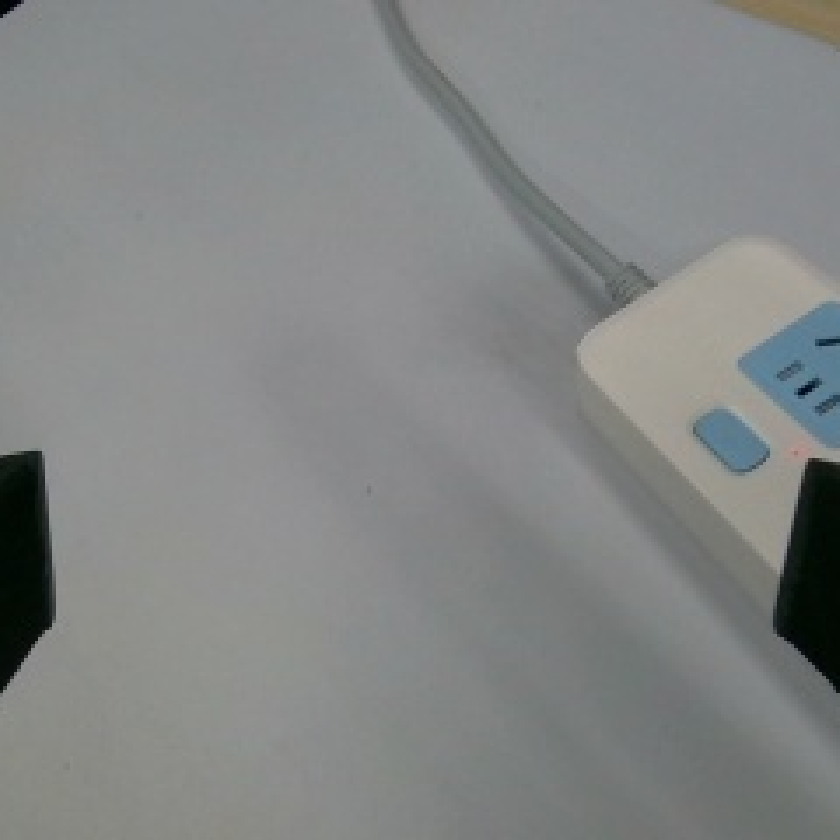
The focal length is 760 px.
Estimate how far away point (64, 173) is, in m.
0.376
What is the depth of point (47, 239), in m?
0.356
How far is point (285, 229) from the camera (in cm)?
31.6
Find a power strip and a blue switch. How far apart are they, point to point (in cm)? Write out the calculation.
Power strip: at (803, 411), depth ≈ 19.5 cm
Blue switch: at (729, 439), depth ≈ 19.7 cm
Offset in the image plane ≈ 2.0 cm
Depth offset = 19.7 - 19.5 = 0.2 cm
Total distance = sqrt(offset in the image plane^2 + depth offset^2) = sqrt(2.0^2 + 0.2^2) = 2.0 cm
